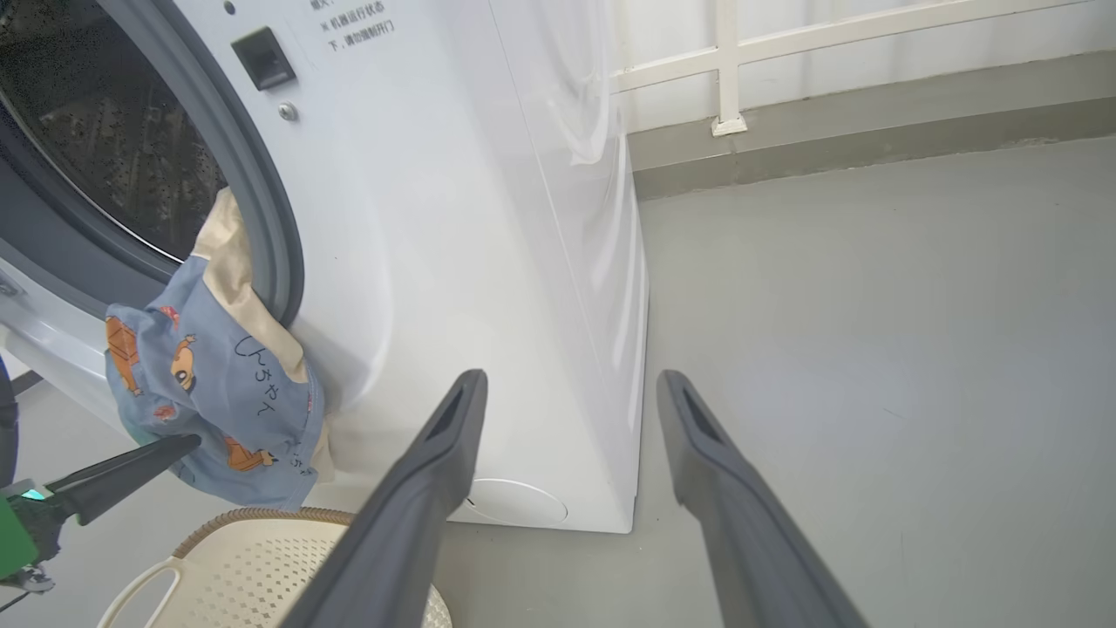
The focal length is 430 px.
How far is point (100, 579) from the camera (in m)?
0.56
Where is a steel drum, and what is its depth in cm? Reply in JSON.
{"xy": [114, 130], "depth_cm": 44.5}
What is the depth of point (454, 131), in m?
0.17
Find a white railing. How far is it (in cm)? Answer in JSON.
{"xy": [723, 79], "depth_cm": 83.5}
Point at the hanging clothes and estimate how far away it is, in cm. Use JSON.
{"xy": [208, 374], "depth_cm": 26.4}
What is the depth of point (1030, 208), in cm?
61.4
